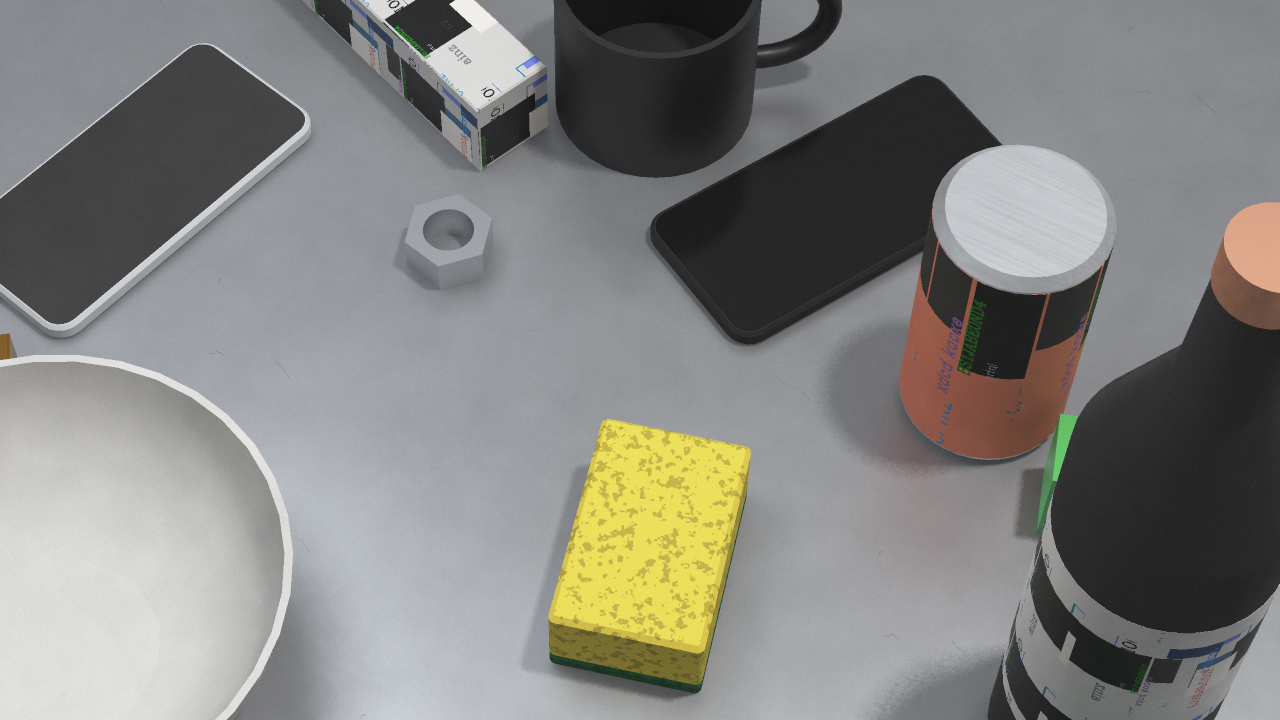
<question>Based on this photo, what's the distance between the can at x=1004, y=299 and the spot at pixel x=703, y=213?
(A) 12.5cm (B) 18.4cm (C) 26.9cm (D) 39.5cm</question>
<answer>(B)</answer>
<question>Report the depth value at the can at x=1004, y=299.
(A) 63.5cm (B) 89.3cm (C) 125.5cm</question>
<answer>(B)</answer>
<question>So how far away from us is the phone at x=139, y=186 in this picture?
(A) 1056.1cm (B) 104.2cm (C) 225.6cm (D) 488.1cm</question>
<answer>(B)</answer>
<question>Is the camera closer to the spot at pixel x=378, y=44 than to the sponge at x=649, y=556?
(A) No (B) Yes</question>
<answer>(A)</answer>
